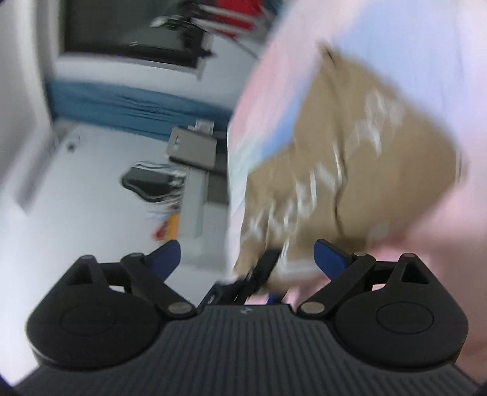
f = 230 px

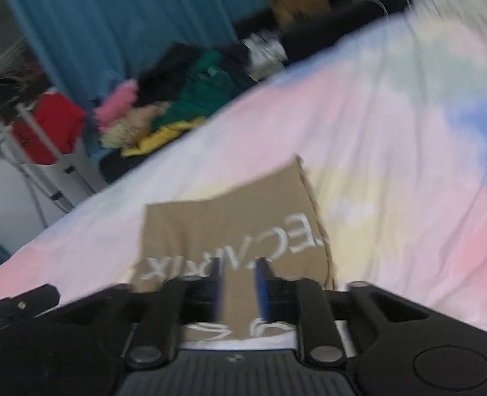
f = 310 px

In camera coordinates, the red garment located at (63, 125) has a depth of 1.16 metres.
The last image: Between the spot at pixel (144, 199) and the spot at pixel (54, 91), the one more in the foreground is the spot at pixel (144, 199).
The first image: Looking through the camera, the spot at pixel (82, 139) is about 1.79 metres away.
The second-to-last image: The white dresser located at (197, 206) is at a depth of 1.43 metres.
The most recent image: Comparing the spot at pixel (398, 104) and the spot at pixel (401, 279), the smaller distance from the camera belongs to the spot at pixel (401, 279).
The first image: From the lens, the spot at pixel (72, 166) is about 1.61 metres away.
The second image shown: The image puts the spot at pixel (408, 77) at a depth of 0.47 metres.
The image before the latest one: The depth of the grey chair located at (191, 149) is 1.55 metres.
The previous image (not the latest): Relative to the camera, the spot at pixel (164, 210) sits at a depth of 1.74 metres.
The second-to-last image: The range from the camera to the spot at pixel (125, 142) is 1.97 metres.
